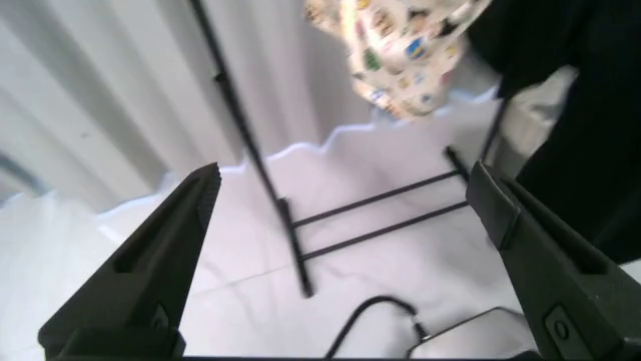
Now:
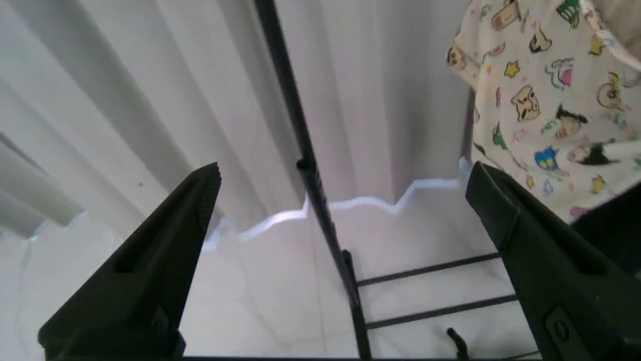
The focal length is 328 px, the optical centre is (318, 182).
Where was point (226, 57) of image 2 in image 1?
[149, 14]
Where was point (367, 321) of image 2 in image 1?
[303, 253]
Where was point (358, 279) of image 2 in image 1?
[294, 221]
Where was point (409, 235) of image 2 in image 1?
[338, 179]
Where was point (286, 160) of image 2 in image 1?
[220, 119]
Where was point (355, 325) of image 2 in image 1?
[294, 258]
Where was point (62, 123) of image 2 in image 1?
out of view
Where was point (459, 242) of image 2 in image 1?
[380, 180]
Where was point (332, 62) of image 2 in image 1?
[249, 19]
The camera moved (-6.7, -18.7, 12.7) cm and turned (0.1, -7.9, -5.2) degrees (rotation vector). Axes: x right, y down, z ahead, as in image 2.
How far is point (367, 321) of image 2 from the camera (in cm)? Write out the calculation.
Same point in image 1: (303, 253)
Lens distortion: small
With the camera's turn undone = (303, 253) rotated by (-0.1, 7.9, 5.2) degrees = (342, 254)
Shift in y = 254 - 321 = -67 px
Pixels from centre = 254 - 182 = 72 px
Depth = (focal length * move down - pixels from centre * move ahead) / shift = (328 * (-18.7) - 72 * 12.7) / (-67) = (-6133.6 - 914.4) / (-67) = -7048 / (-67) = 105.2 cm
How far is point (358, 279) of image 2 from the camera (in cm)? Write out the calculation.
Same point in image 1: (294, 221)
Lens distortion: small
With the camera's turn undone = (294, 221) rotated by (-0.1, 7.9, 5.2) degrees = (336, 221)
Shift in y = 221 - 279 = -58 px
Pixels from centre = 221 - 182 = 39 px
Depth = (focal length * move down - pixels from centre * move ahead) / shift = (328 * (-18.7) - 39 * 12.7) / (-58) = (-6133.6 - 495.3) / (-58) = -6628.9 / (-58) = 114.3 cm
